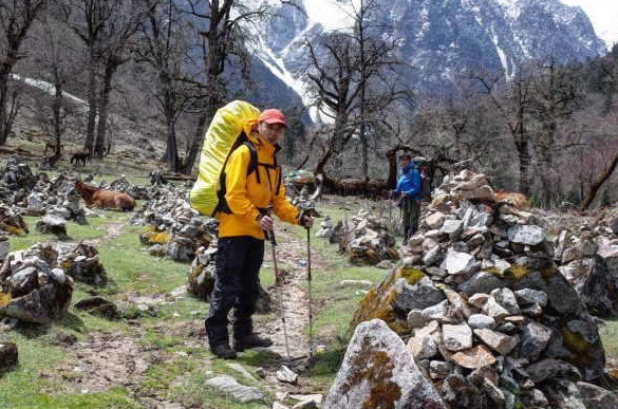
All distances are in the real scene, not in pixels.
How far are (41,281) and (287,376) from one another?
3.45 metres

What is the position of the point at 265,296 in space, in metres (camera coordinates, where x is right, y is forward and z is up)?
(-0.76, 9.30, -1.54)

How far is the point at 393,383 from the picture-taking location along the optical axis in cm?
432

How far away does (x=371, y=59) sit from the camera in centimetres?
3579

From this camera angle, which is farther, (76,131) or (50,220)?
(76,131)

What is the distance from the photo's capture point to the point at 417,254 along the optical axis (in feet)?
23.4

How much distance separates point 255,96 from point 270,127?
32.7m

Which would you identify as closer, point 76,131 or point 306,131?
point 76,131

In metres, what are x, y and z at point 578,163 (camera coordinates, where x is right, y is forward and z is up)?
(23.15, 50.97, 3.68)

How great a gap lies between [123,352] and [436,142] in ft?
126

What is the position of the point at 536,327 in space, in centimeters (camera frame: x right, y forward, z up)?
(231, 606, -126)

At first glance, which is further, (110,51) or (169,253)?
(110,51)

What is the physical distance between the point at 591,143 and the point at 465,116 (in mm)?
11881

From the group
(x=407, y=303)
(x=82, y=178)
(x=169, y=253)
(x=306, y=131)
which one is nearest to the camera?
(x=407, y=303)

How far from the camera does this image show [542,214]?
1758 cm

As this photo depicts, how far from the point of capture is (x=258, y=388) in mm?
5863

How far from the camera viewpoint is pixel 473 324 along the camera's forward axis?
584 cm

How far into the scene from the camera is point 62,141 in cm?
4712

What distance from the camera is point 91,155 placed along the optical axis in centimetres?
3323

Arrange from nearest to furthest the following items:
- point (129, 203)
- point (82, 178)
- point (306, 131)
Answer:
point (129, 203) → point (82, 178) → point (306, 131)

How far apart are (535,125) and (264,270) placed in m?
27.9

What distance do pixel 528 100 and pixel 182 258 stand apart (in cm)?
2657

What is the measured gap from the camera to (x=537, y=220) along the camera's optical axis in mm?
6909
